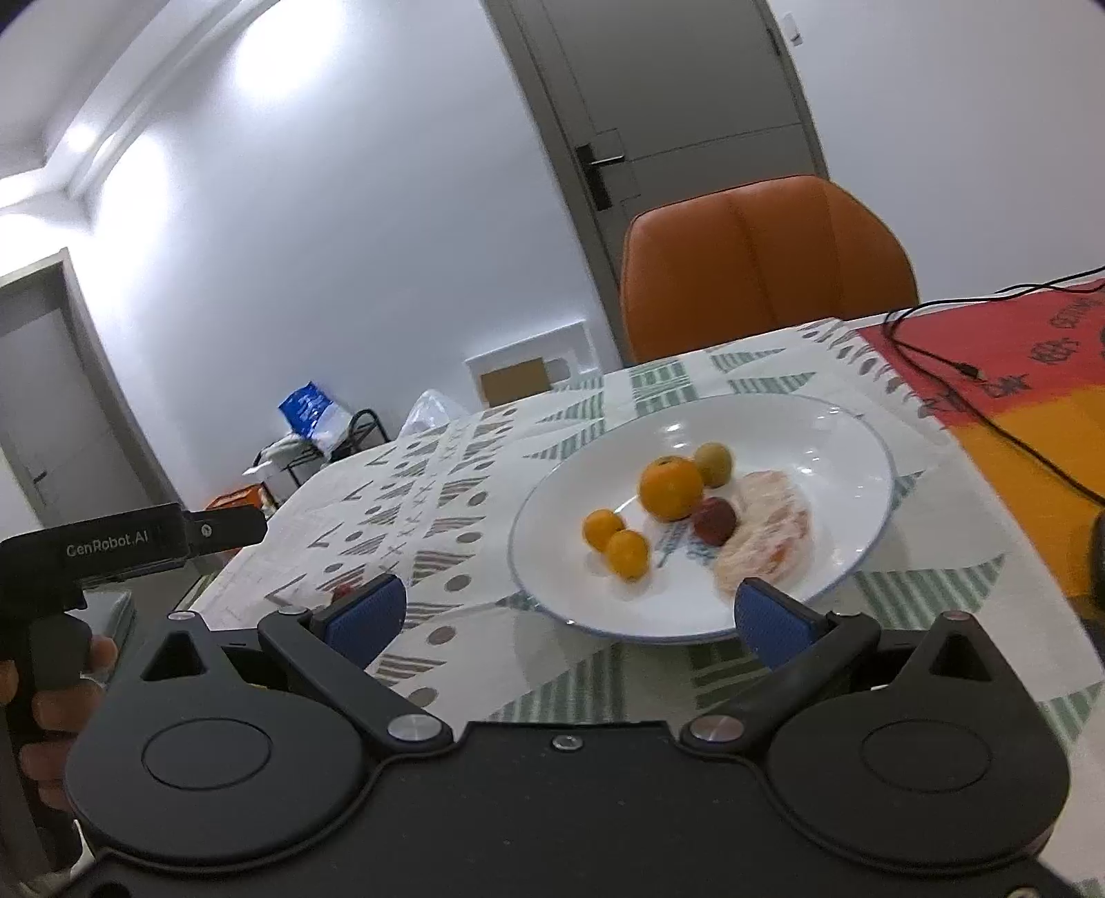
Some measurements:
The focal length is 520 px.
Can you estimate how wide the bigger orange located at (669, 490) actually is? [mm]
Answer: 37
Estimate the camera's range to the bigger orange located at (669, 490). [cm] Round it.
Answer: 29
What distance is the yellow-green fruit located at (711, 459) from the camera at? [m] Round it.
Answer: 0.30
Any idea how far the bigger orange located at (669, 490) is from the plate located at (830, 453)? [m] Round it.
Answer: 0.10
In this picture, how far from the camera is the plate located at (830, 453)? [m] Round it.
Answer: 0.27
